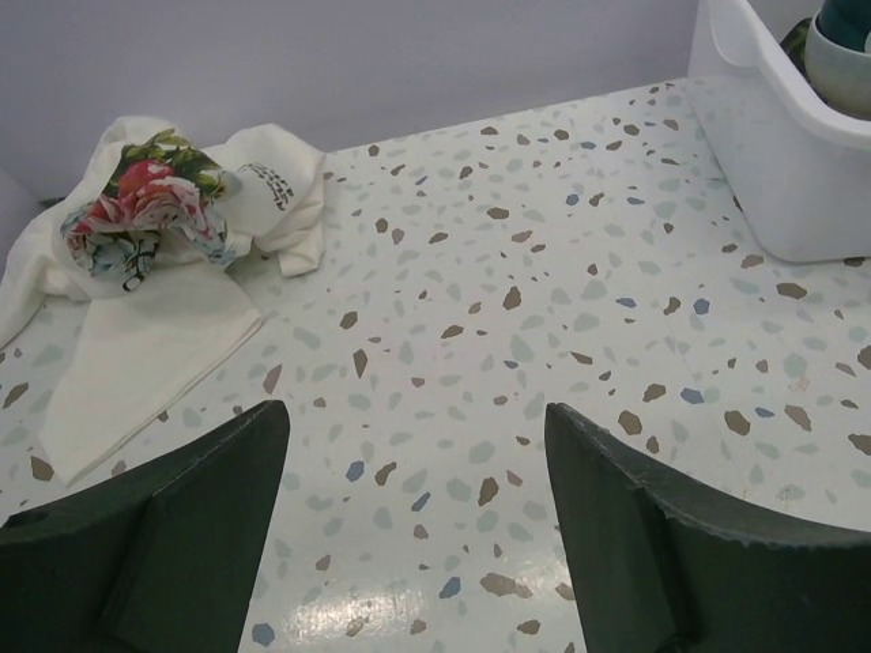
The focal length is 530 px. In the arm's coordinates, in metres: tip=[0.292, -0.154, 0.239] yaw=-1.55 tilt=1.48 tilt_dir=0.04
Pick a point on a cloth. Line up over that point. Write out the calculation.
Cloth: at (168, 316)
Spot straight below the gripper: (482, 584)
Error right in the image ≈ -0.265 m
Error up in the image ≈ 0.220 m
Image right, in the arm's axes = (cos(yaw), sin(yaw)) = (cos(-1.55), sin(-1.55)) = (0.021, -1.000)
Image up, in the arm's axes = (-sin(yaw), cos(yaw)) = (1.000, 0.021)
Move = error right · image right + error up · image up = -0.265 · (0.021, -1.000) + 0.220 · (1.000, 0.021) = (0.214, 0.270) m
Target = tip + move = (0.292, -0.154) + (0.214, 0.270) = (0.506, 0.116) m
Length of the move = √(0.214² + 0.270²) = 0.345 m
Lined up already (within 0.02 m)? 0.345 ≥ 0.02, so no
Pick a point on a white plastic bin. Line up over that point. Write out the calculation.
White plastic bin: at (794, 157)
Spot straight below the gripper: (482, 584)
Error right in the image ≈ 0.231 m
Error up in the image ≈ 0.235 m
Image right, in the arm's axes = (cos(yaw), sin(yaw)) = (cos(-1.55), sin(-1.55)) = (0.021, -1.000)
Image up, in the arm's axes = (-sin(yaw), cos(yaw)) = (1.000, 0.021)
Move = error right · image right + error up · image up = 0.231 · (0.021, -1.000) + 0.235 · (1.000, 0.021) = (0.240, -0.226) m
Target = tip + move = (0.292, -0.154) + (0.240, -0.226) = (0.532, -0.380) m
Length of the move = √(0.240² + (-0.226)²) = 0.330 m
Lined up already (within 0.02 m)? 0.330 ≥ 0.02, so no
